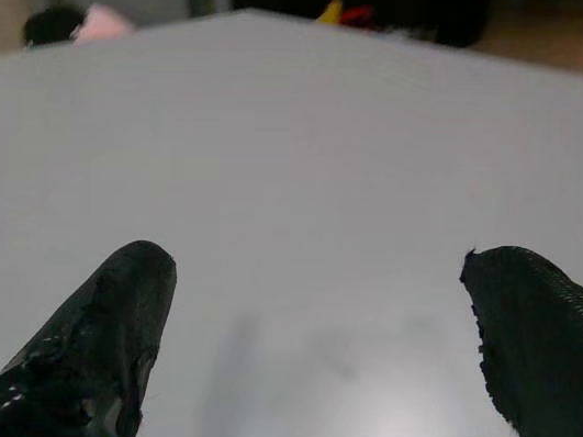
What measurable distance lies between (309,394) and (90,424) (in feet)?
0.42

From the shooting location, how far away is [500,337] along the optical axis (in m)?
0.09

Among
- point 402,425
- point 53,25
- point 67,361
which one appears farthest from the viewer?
point 53,25

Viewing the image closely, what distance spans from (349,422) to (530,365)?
0.357 feet

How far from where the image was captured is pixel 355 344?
197 mm

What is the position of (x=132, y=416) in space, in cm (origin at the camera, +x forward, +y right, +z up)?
(7.5, -2.7, -3.4)

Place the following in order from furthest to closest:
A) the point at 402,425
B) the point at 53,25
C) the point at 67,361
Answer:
the point at 53,25 > the point at 402,425 > the point at 67,361

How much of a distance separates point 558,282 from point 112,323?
0.243ft

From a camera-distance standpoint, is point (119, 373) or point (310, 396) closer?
point (119, 373)

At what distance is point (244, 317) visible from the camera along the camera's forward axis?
21.0cm

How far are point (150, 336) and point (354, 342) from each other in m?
0.13

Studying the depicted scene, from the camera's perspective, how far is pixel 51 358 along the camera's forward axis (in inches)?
2.36

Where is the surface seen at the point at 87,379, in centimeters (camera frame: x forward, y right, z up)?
(6.2, -2.9, -2.3)

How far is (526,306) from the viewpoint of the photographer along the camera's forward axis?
7.7 centimetres

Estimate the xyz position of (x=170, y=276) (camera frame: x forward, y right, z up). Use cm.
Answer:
(10.1, -2.7, -1.3)

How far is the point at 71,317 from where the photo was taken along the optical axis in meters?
0.07

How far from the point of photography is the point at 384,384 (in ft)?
0.59

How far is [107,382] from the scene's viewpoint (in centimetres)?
6.6

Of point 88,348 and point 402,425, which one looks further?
point 402,425

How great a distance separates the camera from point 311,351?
19.5 centimetres

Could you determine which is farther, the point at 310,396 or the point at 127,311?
the point at 310,396
